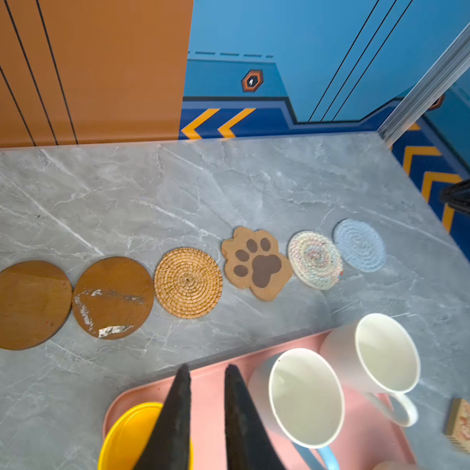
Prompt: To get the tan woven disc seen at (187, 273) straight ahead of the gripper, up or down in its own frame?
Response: down

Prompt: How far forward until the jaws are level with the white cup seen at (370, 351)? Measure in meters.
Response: about 0.186 meters

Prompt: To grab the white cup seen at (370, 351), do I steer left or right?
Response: right

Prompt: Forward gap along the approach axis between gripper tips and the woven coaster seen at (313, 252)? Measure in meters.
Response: about 0.346 meters

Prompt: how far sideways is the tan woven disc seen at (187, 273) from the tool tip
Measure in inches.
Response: 1.1 inches left

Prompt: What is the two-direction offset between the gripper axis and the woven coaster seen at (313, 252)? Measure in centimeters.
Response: 19.5 centimeters right; 15.9 centimeters down

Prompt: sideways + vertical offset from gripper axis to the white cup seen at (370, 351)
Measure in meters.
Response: 0.223 meters right; 0.209 meters down

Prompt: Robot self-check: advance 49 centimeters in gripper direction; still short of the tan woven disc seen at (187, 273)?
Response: nope

